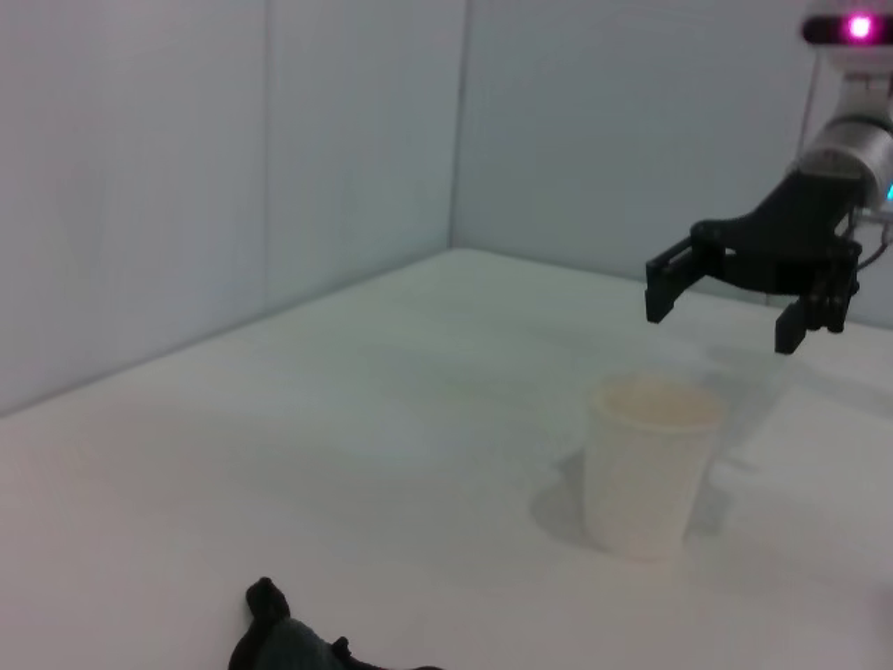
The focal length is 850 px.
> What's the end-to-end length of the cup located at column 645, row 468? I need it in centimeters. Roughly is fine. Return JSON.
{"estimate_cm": 10}
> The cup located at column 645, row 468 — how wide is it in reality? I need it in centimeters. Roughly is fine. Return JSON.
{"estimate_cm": 6}
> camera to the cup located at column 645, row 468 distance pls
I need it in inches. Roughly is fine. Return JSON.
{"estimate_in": 17}
